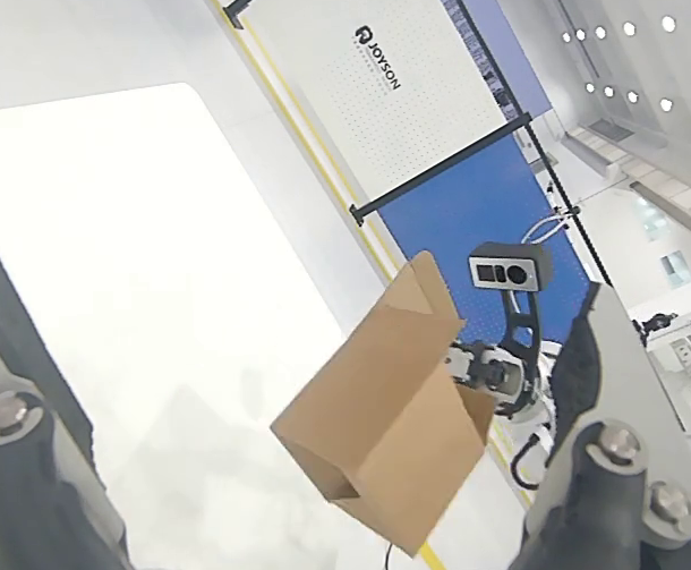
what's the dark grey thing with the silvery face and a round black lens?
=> it looks like a camera mounted on a robot arm.
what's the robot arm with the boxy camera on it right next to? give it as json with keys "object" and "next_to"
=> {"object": "robot arm", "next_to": "cardboard box"}
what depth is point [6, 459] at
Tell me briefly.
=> Roughly 68 millimetres.
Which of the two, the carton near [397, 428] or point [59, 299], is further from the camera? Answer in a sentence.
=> Point [59, 299] is further away.
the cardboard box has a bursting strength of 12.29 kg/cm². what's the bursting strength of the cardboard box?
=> the cardboard box's bursting strength is 12.29 kg/cm².
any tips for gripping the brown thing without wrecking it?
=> grip it gently by its sturdy sides and don't squeeze hard, since thin cardboard can crumple.
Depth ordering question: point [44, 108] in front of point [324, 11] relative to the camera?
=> yep
